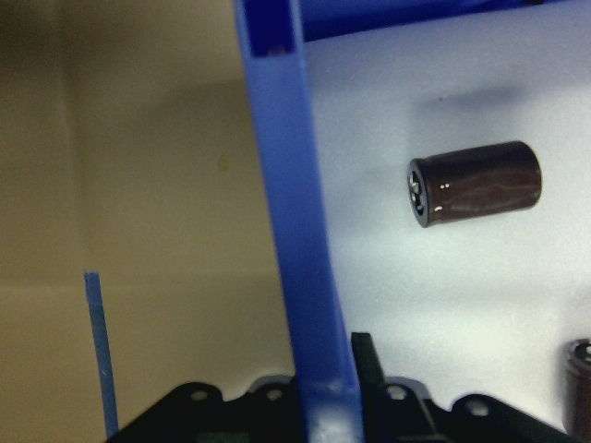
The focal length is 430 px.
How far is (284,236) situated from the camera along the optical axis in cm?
10.2

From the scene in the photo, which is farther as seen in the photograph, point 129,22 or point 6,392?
point 6,392

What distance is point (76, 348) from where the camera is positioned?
0.28 meters

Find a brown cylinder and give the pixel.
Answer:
(474,181)

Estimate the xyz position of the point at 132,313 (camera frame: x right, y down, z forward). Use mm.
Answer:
(-107, 58, 273)

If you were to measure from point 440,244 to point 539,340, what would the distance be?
91 millimetres

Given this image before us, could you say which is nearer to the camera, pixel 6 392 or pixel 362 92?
pixel 362 92

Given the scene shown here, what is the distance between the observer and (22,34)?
237 millimetres

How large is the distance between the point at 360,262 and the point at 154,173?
0.13 m

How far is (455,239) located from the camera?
0.845 ft

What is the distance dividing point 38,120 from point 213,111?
102mm

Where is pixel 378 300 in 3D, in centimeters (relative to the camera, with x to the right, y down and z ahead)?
(4.9, 4.9, 26.6)

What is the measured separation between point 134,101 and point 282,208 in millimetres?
183

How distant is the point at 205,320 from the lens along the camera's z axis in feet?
0.90

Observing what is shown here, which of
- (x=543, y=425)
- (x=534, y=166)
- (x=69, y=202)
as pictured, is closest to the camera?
(x=543, y=425)

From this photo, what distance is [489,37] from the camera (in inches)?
9.26

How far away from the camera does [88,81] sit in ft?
0.80

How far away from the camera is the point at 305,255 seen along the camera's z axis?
0.341 feet
